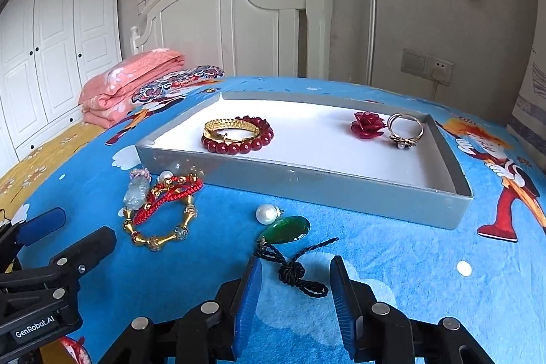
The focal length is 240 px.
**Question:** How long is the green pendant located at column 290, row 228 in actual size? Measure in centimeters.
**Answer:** 3

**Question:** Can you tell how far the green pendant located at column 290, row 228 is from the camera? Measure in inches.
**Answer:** 6

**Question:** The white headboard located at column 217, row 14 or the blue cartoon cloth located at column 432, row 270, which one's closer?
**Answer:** blue cartoon cloth

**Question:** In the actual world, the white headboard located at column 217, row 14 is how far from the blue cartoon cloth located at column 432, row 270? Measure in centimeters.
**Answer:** 123

